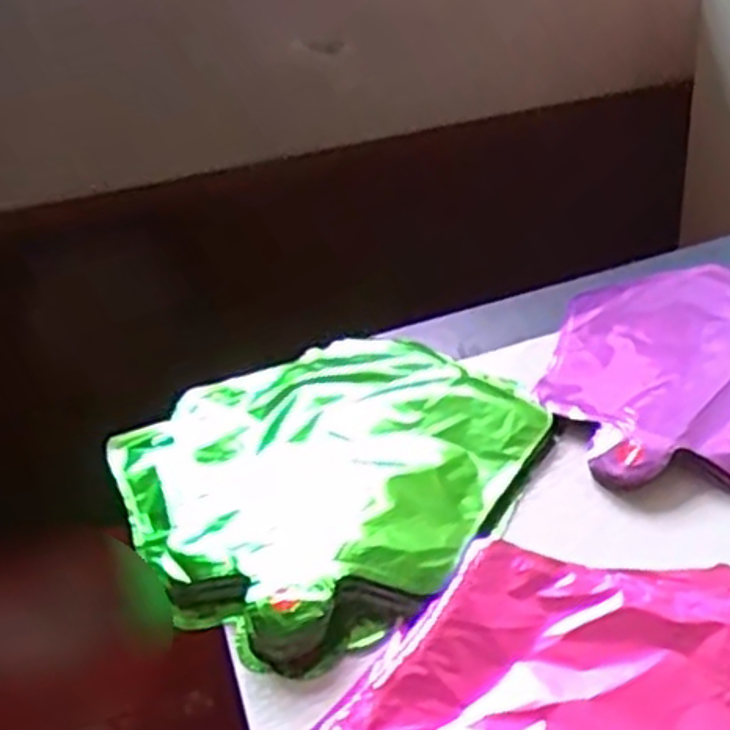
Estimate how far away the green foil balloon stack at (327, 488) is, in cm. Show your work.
Edges: (173, 620), (551, 415)
Physical span ≈ 26.3 cm
Span in the image = √((551 - 173)² + (620 - 415)²) = 430 px
Focal length ≈ 940 px
Depth = focal length · physical span / span in the image = 940 · 26.3 / 430 = 57.5 cm
